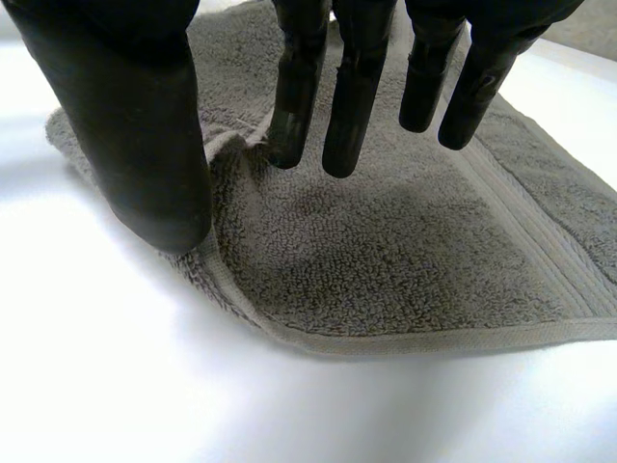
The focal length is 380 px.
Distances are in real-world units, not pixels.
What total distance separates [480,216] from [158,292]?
0.155m

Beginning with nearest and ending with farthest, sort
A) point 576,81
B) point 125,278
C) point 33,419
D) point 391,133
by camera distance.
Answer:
1. point 33,419
2. point 125,278
3. point 391,133
4. point 576,81

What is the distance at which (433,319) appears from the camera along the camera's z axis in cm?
14.1

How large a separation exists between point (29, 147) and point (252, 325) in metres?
0.147

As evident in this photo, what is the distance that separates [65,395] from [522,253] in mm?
187

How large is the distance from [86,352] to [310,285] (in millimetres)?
77

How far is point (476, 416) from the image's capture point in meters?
0.119

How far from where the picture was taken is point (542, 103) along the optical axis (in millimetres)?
365

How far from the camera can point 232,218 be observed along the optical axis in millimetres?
158

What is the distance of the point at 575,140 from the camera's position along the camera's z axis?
0.995 ft

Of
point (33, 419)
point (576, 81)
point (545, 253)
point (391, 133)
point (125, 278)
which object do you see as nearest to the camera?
point (33, 419)

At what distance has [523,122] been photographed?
11.75 inches

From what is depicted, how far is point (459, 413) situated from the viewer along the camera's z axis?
11.9 centimetres

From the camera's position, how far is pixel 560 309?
0.153 metres

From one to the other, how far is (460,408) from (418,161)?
0.463 ft

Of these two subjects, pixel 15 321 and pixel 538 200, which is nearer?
pixel 15 321

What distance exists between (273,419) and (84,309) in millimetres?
73

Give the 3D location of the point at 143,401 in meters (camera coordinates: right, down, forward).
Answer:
(-0.047, 0.050, 0.109)

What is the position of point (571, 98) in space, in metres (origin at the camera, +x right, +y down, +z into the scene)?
(0.276, -0.134, 0.390)

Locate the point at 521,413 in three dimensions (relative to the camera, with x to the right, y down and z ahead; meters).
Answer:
(0.069, 0.059, 0.121)

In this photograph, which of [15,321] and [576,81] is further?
[576,81]

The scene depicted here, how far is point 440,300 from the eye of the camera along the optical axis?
0.485ft

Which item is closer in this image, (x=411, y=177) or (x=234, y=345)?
(x=234, y=345)
